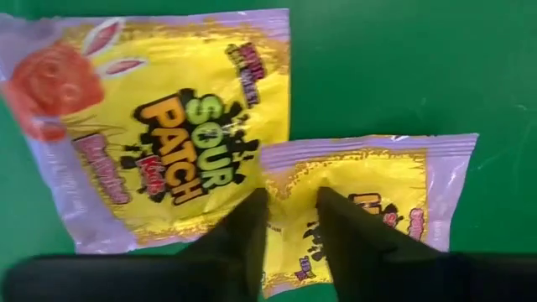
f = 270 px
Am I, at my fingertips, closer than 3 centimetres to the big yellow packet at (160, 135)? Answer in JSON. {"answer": false}
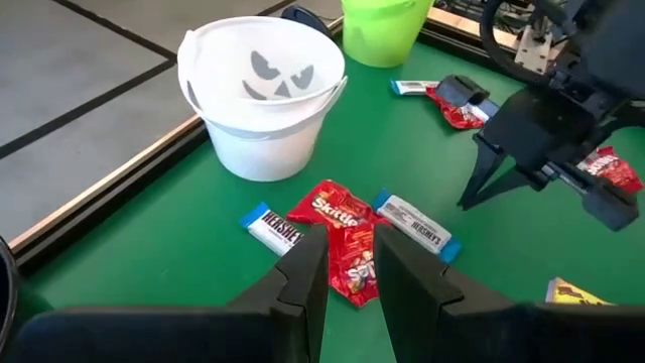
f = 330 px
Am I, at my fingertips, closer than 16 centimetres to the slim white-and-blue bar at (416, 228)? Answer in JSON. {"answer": false}
